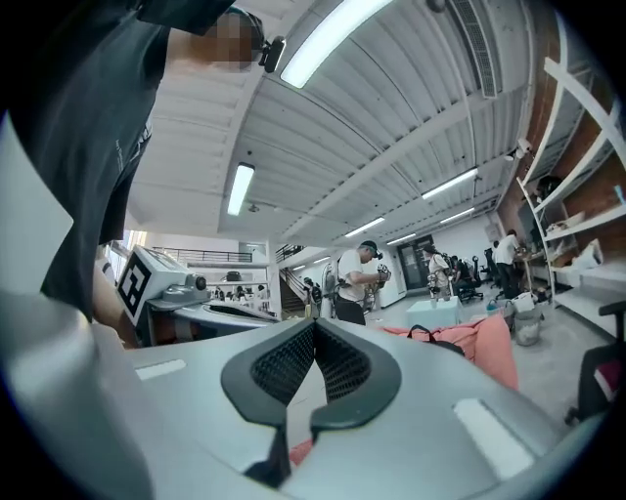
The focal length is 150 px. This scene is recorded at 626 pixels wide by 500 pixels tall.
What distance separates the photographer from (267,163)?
1.95 m

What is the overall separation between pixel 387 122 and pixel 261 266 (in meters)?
3.85

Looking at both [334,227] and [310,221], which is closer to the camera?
[310,221]

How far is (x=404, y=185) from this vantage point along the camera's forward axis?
2781 millimetres

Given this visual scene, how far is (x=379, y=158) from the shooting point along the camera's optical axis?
1987 mm

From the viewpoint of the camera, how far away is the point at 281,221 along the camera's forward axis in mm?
3754

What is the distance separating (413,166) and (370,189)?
3.162 feet

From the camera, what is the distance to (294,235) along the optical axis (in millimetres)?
4663

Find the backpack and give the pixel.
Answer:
[445, 344]

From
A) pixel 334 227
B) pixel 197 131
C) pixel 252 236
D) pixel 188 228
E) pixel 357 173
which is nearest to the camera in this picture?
pixel 197 131

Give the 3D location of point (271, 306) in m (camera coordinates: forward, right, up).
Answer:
(3.557, -1.124, -1.527)

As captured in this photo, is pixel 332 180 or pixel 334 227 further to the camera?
pixel 334 227

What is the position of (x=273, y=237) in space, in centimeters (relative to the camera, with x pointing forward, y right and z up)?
(425.9, -123.6, 26.5)

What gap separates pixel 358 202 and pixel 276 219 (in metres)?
2.04

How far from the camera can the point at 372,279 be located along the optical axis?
1.35 meters

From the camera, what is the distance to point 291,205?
10.279 feet

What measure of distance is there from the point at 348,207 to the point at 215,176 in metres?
2.85

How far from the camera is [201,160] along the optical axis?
157.7 cm
